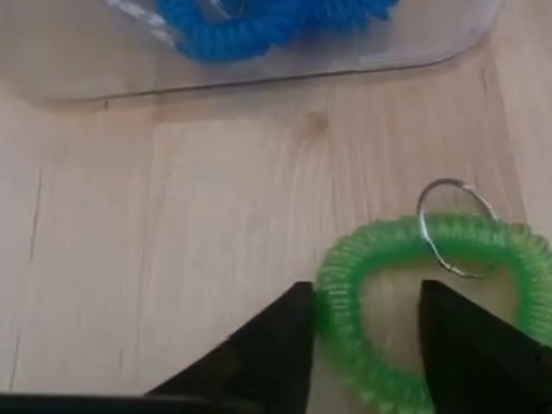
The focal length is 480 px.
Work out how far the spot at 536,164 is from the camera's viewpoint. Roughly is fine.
4 in.

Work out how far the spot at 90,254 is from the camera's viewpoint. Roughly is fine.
4 in.

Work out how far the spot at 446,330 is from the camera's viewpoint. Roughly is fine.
3 in.

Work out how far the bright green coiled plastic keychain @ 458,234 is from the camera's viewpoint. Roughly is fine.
4 in.

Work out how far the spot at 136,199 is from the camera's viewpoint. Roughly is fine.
4 in.

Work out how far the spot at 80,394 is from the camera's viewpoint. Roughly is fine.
4 in.

